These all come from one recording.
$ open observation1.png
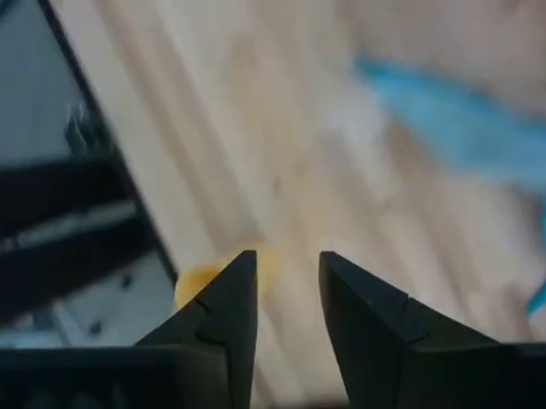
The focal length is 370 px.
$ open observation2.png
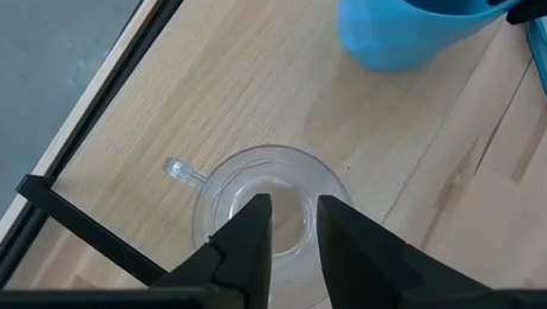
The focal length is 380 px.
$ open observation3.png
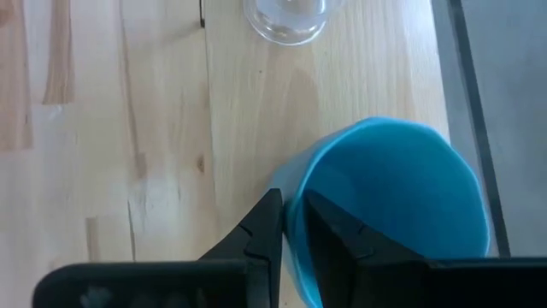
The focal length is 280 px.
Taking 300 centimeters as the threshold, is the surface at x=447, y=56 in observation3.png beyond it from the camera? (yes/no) no
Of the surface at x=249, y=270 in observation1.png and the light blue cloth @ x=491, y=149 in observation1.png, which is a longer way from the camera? The light blue cloth @ x=491, y=149 in observation1.png, I'd say.
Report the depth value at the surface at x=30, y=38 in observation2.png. Approximately 115.3 centimeters.
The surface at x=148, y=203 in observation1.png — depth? Roughly 48.9 centimeters from the viewpoint.
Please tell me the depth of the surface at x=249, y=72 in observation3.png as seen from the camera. Its depth is about 20.5 centimeters.
